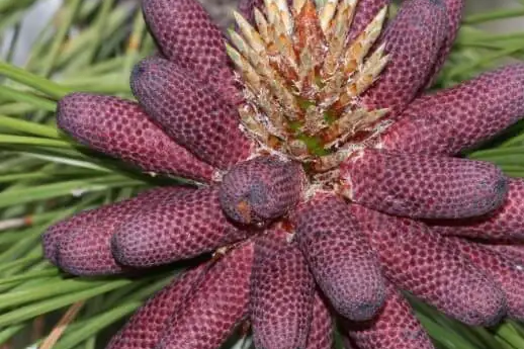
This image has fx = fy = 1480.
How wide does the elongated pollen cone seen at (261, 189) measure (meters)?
0.010 metres

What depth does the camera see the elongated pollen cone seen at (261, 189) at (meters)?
0.219 metres

